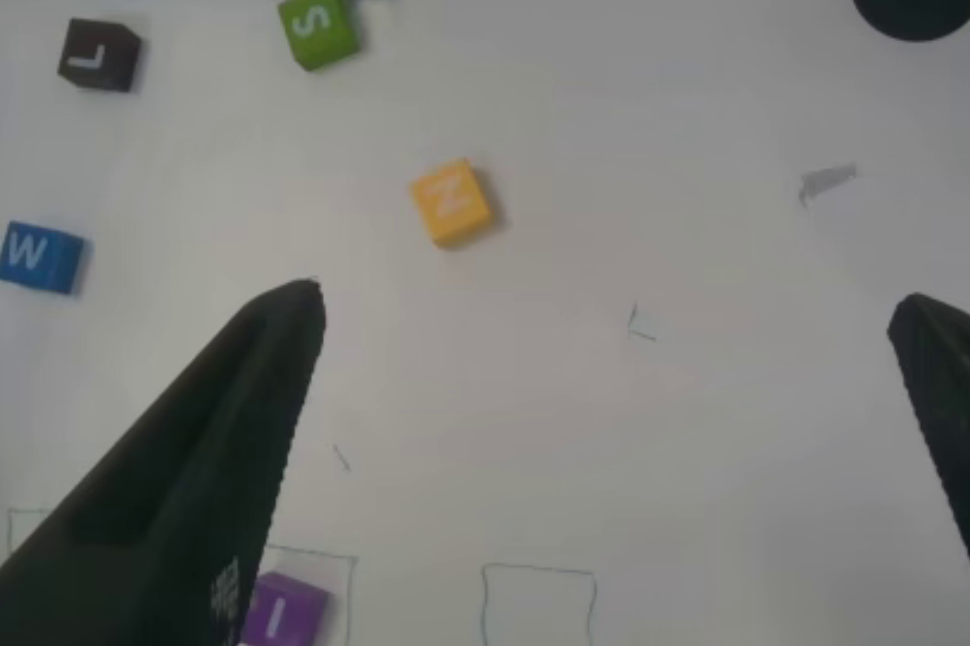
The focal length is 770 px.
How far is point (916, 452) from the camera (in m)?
0.329
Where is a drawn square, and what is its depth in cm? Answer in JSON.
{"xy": [538, 599], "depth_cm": 33.8}
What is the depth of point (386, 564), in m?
0.347
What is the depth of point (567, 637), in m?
0.335
